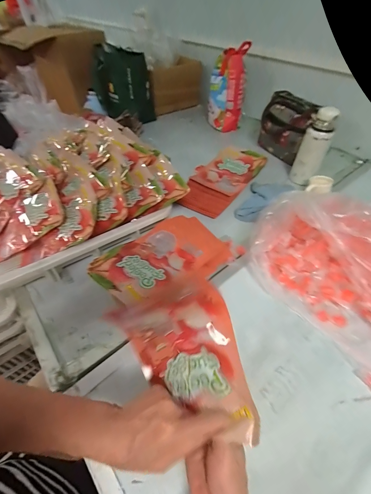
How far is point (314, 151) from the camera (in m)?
0.676
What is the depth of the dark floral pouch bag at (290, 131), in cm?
83.8
